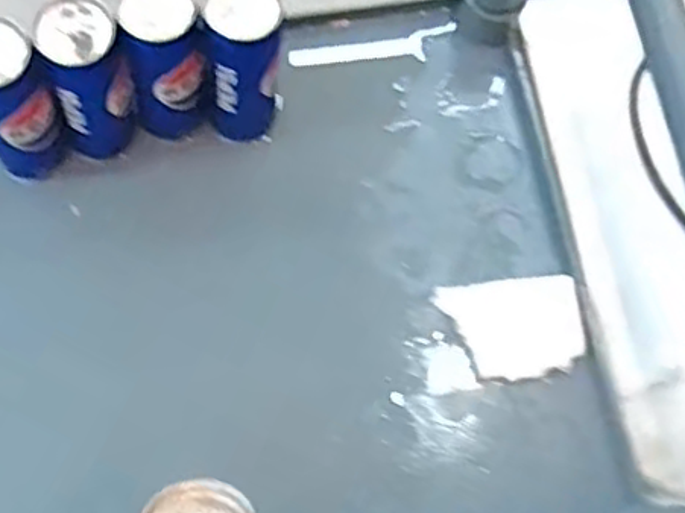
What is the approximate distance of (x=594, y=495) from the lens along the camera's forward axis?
657mm

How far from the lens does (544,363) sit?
0.687 metres

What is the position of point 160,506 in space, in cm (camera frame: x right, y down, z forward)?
(-8.6, 11.9, 41.9)

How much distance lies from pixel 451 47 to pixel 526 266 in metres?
0.200

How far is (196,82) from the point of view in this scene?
67.8 centimetres

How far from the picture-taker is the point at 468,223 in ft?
2.427

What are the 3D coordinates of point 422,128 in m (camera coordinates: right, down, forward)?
(0.063, -0.102, 0.760)

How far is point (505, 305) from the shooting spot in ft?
2.309

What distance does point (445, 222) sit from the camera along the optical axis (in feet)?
2.424

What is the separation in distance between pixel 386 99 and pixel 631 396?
0.996 ft

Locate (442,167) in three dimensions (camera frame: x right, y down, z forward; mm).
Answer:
(79, -70, 752)

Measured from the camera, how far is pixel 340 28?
78.5 cm

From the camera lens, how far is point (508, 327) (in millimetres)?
697

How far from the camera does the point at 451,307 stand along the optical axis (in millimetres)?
706
